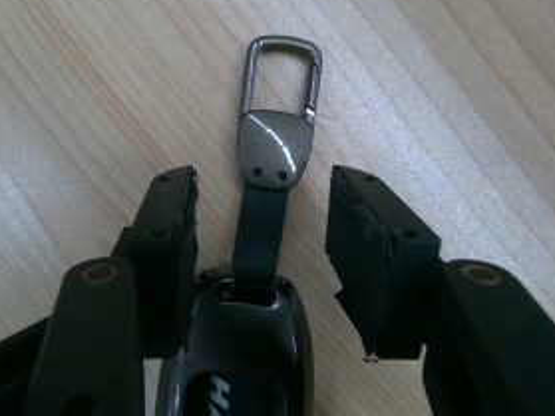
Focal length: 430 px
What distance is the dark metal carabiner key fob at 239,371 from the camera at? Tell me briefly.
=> 10.9cm, roughly.
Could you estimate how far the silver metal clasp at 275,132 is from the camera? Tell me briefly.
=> Roughly 11.7cm from the viewpoint.
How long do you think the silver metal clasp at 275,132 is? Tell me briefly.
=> That's around 4.3cm.
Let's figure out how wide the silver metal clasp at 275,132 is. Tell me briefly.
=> Around 2.0cm across.
